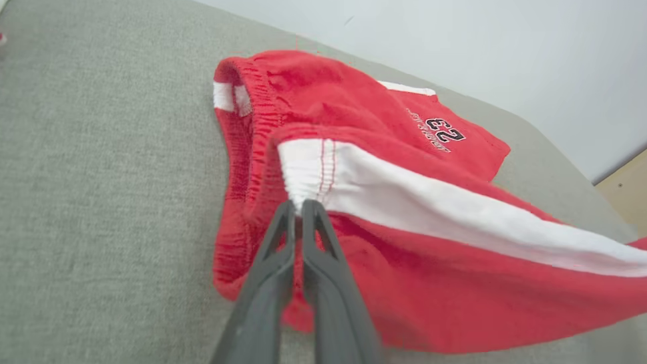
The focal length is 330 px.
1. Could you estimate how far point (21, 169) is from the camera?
Approximately 13.0 cm.
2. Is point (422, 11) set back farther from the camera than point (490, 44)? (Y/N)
N.
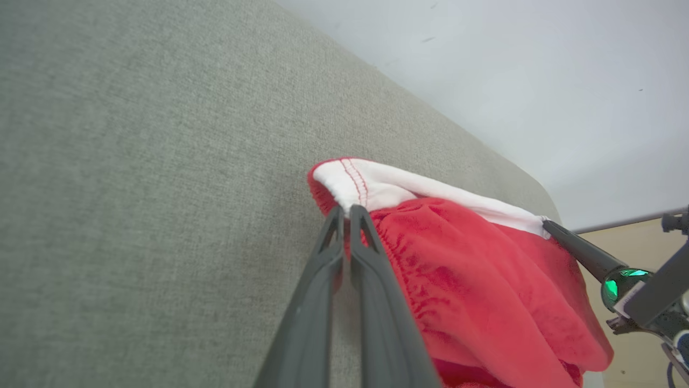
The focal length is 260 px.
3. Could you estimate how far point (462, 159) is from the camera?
Approximately 28.7 cm.
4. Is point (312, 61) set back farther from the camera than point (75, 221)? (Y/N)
Y.
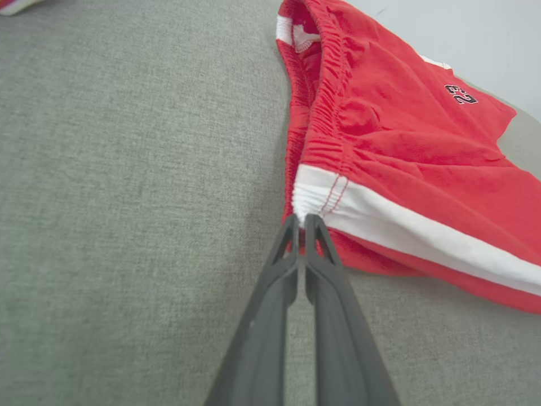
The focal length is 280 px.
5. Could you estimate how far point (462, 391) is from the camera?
Approximately 13.7 cm.
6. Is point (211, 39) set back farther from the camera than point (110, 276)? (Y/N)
Y.
